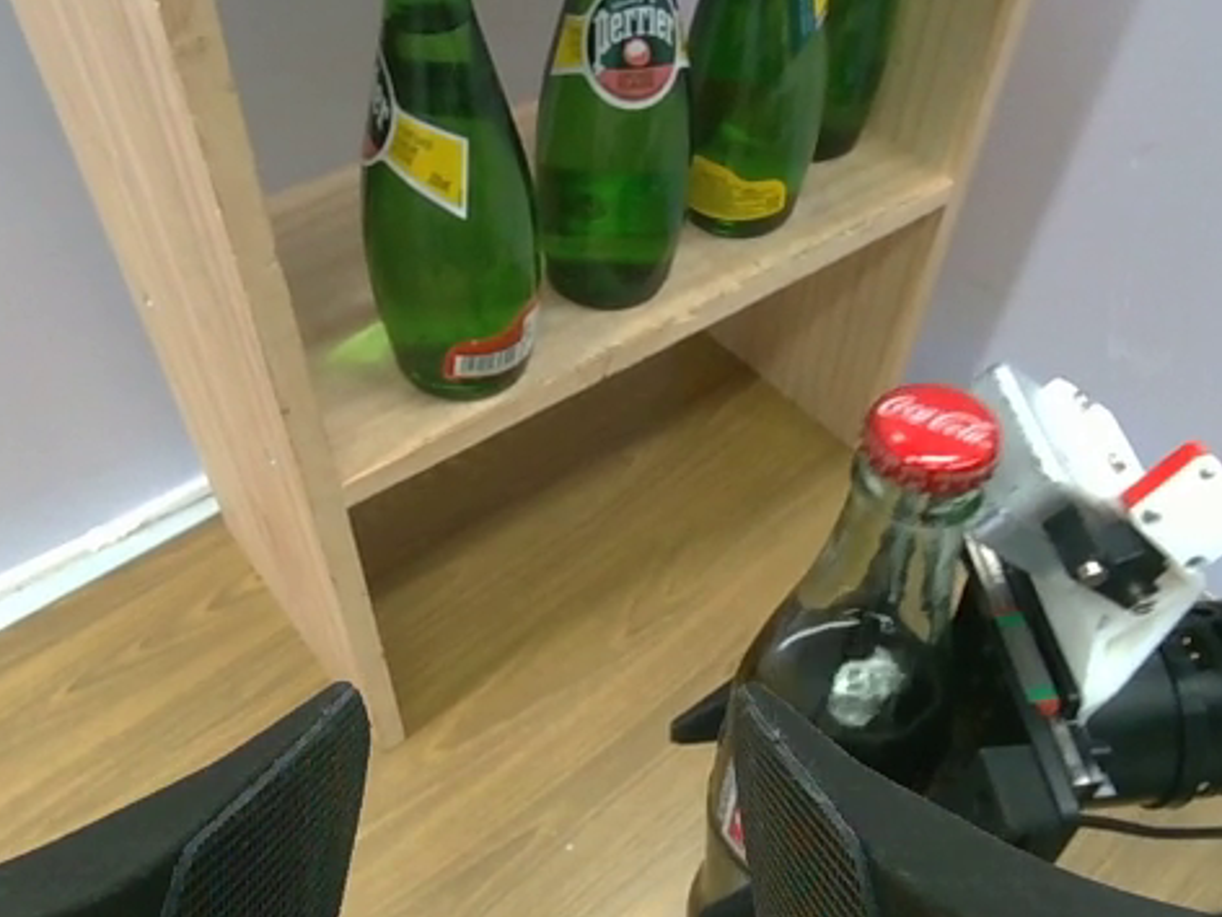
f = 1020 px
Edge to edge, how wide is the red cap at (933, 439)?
Around 0.026 m, I'd say.

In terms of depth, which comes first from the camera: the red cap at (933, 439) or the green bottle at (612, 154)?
The red cap is the nearer one.

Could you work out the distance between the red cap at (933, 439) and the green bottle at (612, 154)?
It's about 0.262 m.

